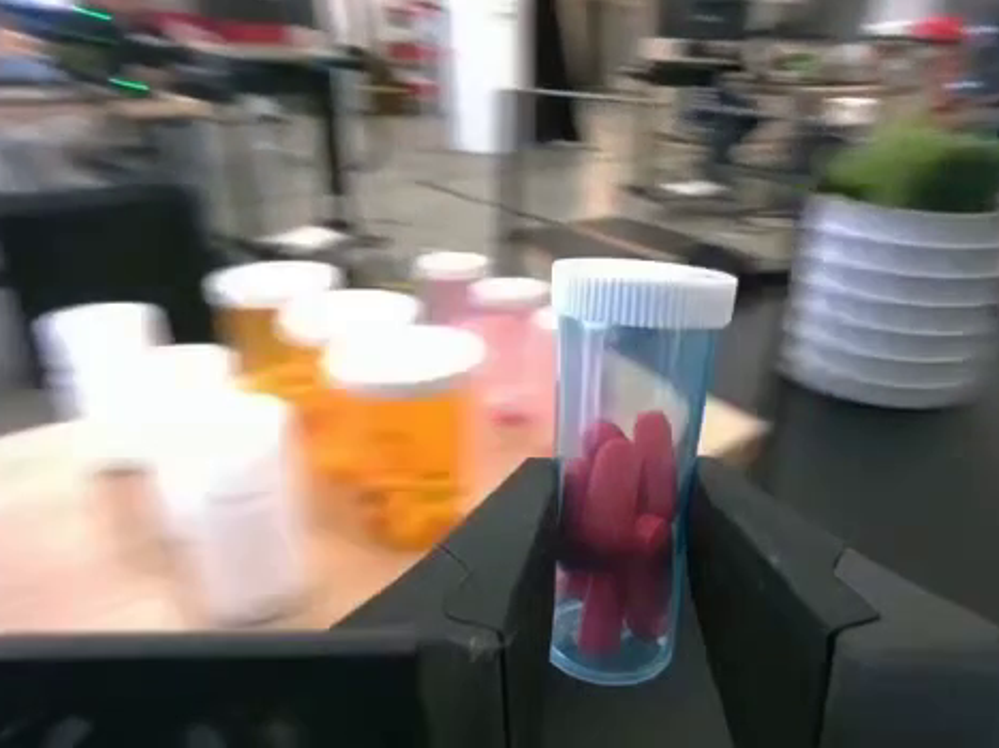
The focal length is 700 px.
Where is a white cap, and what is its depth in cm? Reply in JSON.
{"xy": [621, 291], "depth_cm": 9.2}
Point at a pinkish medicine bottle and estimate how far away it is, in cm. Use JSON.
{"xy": [505, 298], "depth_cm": 29.8}
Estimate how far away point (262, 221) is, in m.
3.504
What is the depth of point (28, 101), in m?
2.358
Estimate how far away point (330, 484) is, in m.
0.274
